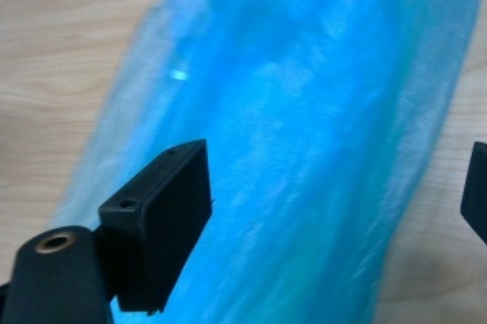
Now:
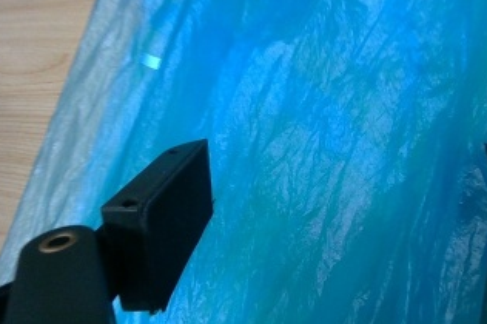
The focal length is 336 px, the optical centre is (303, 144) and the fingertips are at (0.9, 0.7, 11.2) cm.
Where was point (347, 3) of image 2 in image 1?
[319, 37]
